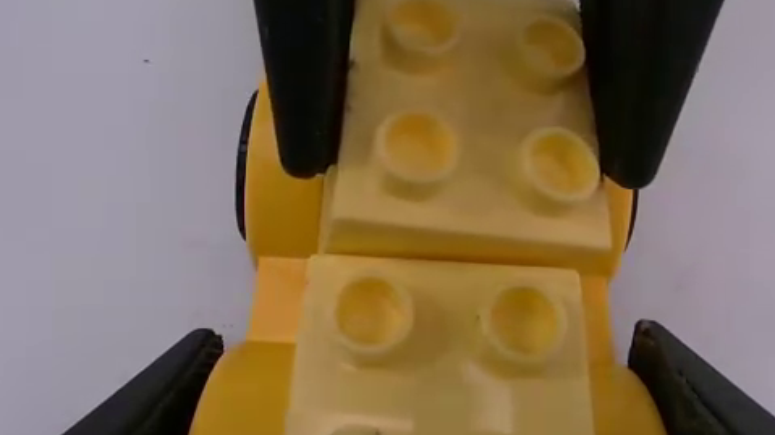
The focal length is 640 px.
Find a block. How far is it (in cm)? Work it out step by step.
Pixel: (440, 398)
Edges: (292, 383), (589, 383)
Size in pixels = 589 - 292 = 297 px
Real size ≈ 3.0 cm
Depth = focal length · real size / size in pixels = 640 · 3.0 / 297 = 6.5 cm
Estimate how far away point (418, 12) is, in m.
0.08
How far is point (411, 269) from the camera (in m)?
0.07
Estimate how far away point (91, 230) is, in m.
0.11
